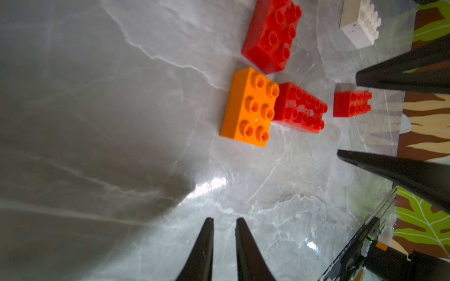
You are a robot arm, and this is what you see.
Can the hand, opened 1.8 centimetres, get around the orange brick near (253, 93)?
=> No.
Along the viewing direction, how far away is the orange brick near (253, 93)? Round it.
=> 11 centimetres.
